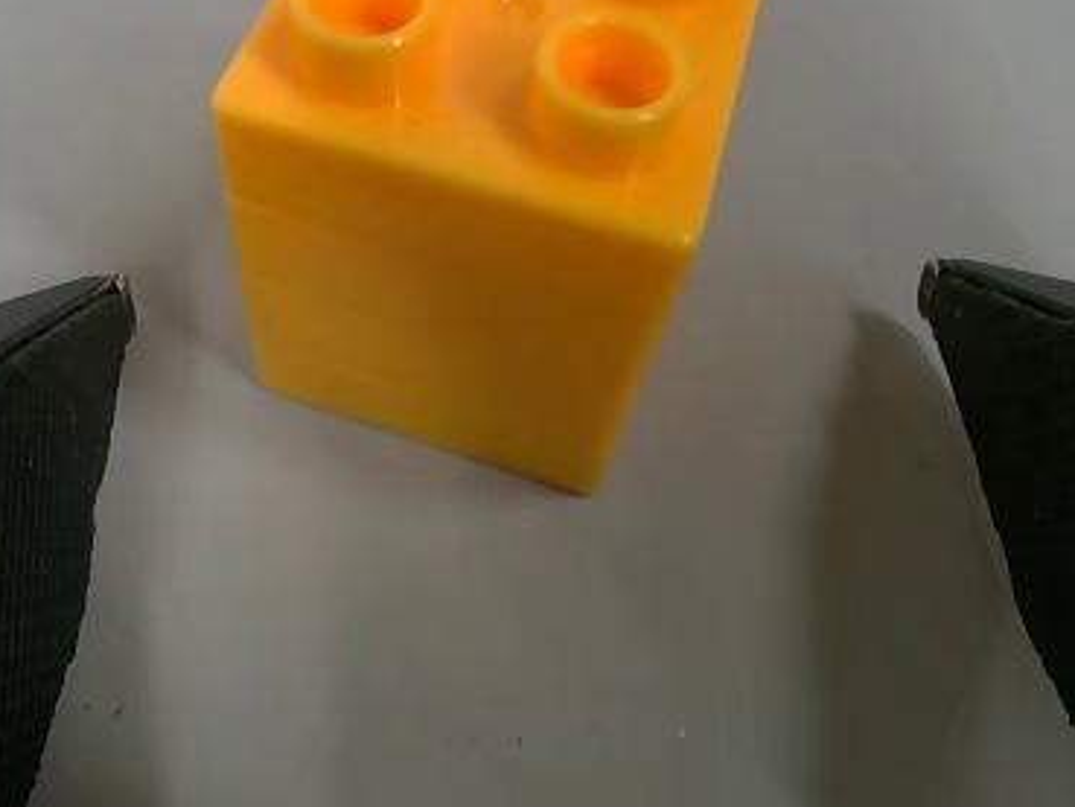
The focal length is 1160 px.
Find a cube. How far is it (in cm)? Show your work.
Pixel: (487, 179)
Opposite edges: (243, 46), (708, 206)
Apparent size = sqrt((708 - 243)**2 + (206 - 46)**2) = 492 px
Real size ~ 3.3 cm
Distance = focal length * real size / apparent size = 1160 * 3.3 / 492 = 7.8 cm
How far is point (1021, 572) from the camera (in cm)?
8.6
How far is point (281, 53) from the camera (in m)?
0.078
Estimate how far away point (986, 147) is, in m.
0.119
